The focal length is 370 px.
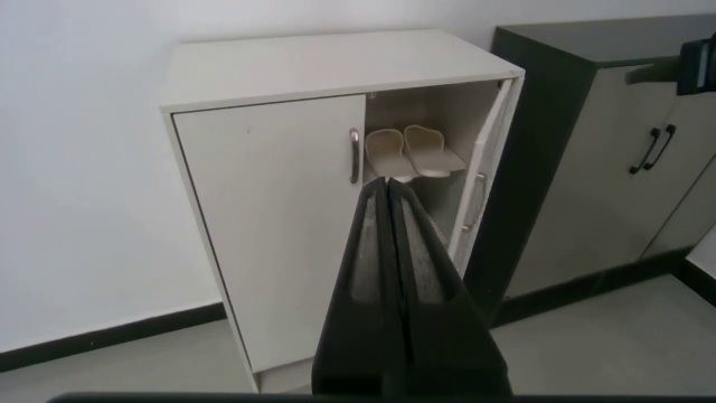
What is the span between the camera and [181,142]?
0.416 meters

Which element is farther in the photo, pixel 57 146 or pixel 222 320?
pixel 222 320

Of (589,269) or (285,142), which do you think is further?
(589,269)

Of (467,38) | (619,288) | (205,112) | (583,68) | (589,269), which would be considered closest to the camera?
(205,112)

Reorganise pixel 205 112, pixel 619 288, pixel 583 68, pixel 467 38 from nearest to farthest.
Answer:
pixel 205 112, pixel 583 68, pixel 467 38, pixel 619 288

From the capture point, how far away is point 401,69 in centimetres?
50.3

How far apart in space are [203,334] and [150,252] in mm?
301

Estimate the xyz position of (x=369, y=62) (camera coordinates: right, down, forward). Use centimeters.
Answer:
(1.7, -20.8, 52.8)

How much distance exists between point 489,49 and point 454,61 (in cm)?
30.9

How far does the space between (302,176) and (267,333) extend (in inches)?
14.16

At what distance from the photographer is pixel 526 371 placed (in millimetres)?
982

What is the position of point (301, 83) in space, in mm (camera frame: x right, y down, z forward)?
(-69, -150, 449)

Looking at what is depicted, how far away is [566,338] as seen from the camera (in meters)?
1.062

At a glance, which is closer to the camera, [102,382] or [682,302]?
[102,382]

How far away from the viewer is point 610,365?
102.9cm

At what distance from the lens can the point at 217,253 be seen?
53.4 centimetres

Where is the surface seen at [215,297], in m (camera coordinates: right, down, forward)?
(-0.384, 0.246, 0.981)

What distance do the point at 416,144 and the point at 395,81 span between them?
0.863ft

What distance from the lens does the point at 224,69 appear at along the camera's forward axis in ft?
1.595

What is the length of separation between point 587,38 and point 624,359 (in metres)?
0.903

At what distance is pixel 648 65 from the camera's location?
0.612 metres

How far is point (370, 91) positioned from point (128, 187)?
546mm

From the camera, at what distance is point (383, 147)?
70.3 centimetres
